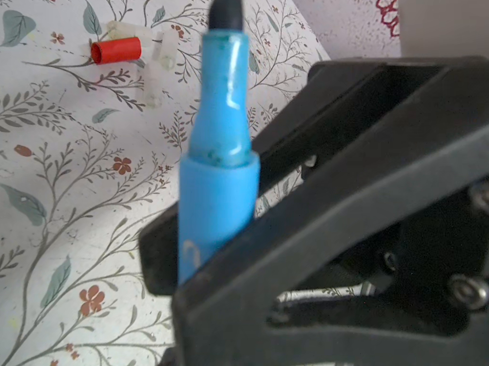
1. Were the red cap at pixel column 124, row 49 and the blue pen at pixel column 213, row 144 swapped, would the camera then see the red cap at pixel column 124, row 49 to the left or right of the blue pen at pixel column 213, row 144? Return JSON.
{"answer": "right"}
2. Fill the blank with right or left so the sentence is incorrect for the camera view: 'The gripper is not to the ___ of the red cap at pixel column 124, row 49.'
Return JSON.
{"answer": "right"}
